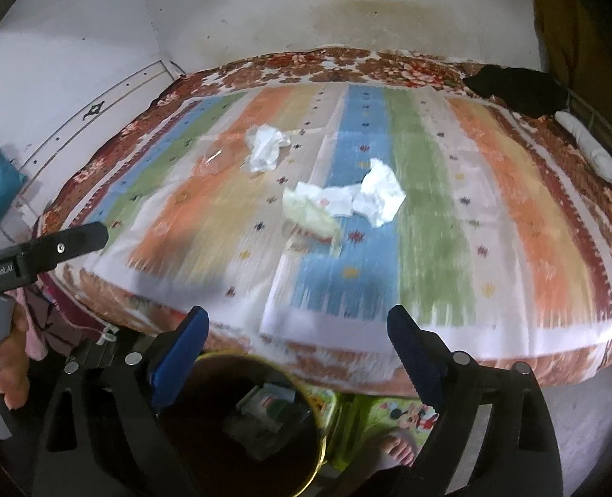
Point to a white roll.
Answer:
[587, 146]

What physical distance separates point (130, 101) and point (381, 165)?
1.298 m

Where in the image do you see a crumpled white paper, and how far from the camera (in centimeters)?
(266,148), 41.5 centimeters

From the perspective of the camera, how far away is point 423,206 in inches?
14.20

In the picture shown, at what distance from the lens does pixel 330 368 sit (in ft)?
0.910

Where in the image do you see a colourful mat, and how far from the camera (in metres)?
(400,415), 0.427 metres

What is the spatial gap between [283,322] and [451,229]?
27.5 cm

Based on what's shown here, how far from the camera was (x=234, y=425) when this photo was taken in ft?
1.258

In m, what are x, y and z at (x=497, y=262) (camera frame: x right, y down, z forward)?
(0.277, 0.022, 0.277)

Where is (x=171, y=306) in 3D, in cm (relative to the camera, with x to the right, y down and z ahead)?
(-19.2, 8.4, 31.0)

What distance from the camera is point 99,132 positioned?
2.456 ft

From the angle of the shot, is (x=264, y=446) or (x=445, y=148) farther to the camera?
(x=445, y=148)

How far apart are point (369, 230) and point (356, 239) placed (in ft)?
0.086

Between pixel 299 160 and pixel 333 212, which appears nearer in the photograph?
pixel 333 212

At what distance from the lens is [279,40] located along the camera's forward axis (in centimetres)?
92.3

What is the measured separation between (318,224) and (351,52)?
1076 mm

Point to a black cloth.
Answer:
(517, 89)

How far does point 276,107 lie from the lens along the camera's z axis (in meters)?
0.662

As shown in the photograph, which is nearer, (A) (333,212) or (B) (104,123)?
(A) (333,212)

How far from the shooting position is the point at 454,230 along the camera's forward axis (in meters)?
0.324

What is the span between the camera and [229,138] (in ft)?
1.898
